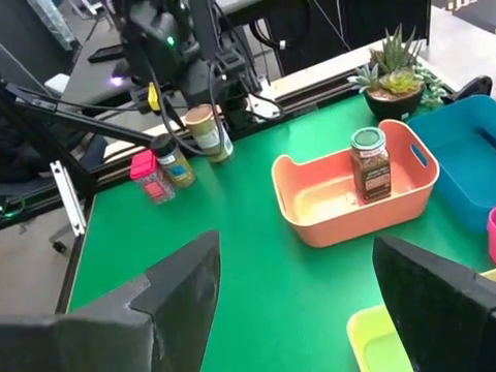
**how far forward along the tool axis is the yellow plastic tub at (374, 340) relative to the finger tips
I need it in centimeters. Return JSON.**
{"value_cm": 19.4}

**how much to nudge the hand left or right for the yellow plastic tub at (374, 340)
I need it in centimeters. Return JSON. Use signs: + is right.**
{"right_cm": 10.8}

